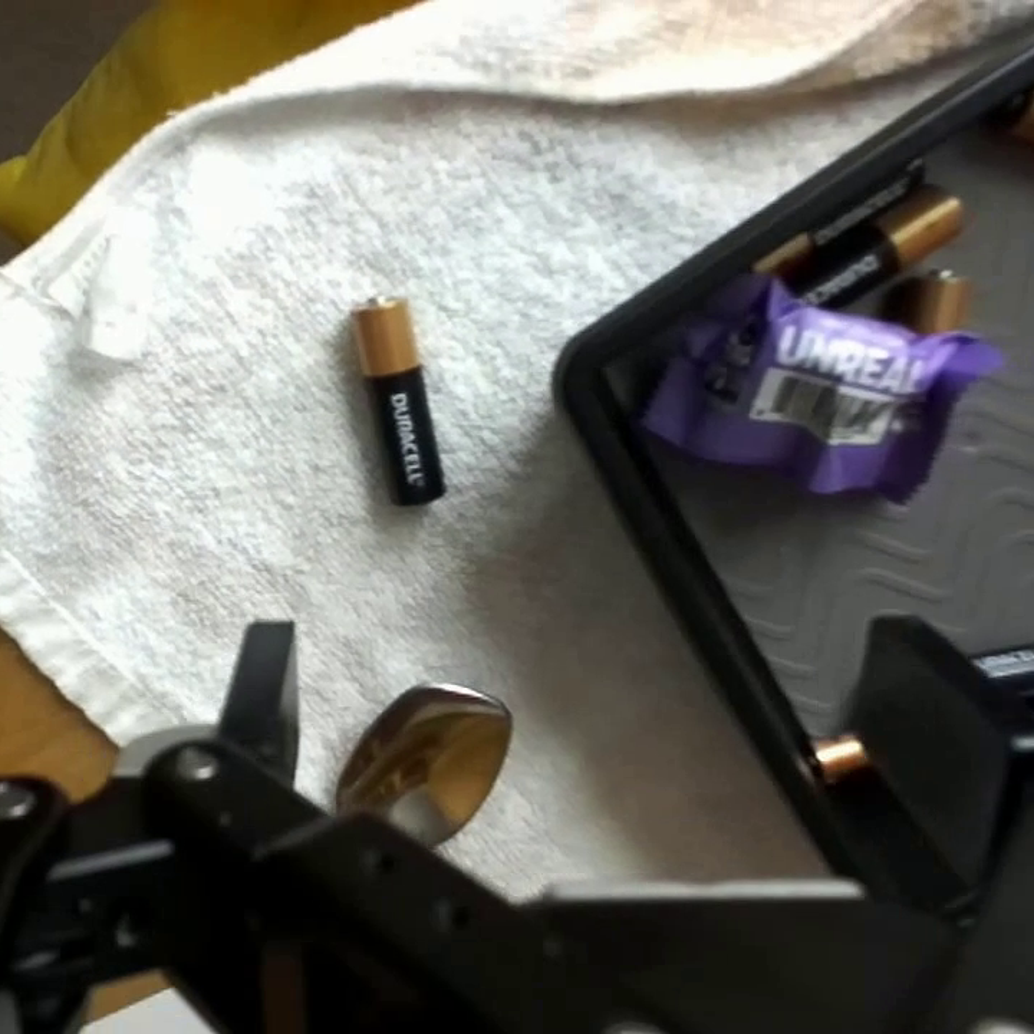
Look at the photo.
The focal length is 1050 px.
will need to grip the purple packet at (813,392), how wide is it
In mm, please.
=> Somewhere near 39 mm.
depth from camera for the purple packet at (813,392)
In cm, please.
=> It's 22.3 cm away.
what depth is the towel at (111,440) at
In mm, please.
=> Roughly 247 mm from the viewpoint.
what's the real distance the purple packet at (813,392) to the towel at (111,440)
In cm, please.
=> Around 15.7 cm, point to point.
